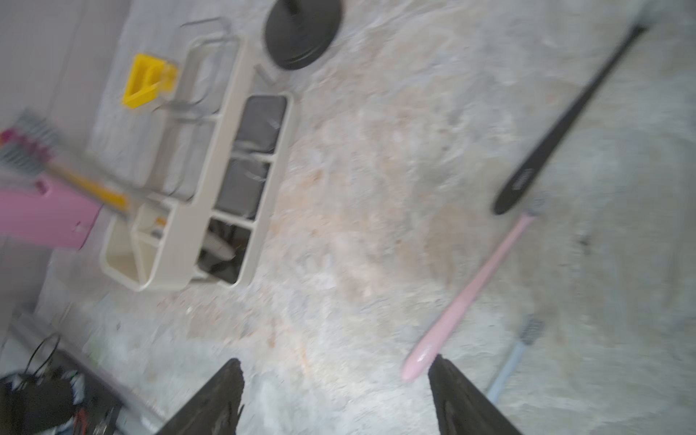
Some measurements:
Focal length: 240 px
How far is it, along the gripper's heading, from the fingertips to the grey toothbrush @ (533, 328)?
approximately 76 millimeters
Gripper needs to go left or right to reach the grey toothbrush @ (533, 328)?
right
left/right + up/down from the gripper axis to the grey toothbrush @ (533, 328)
right: 151 millimeters / down: 59 millimeters
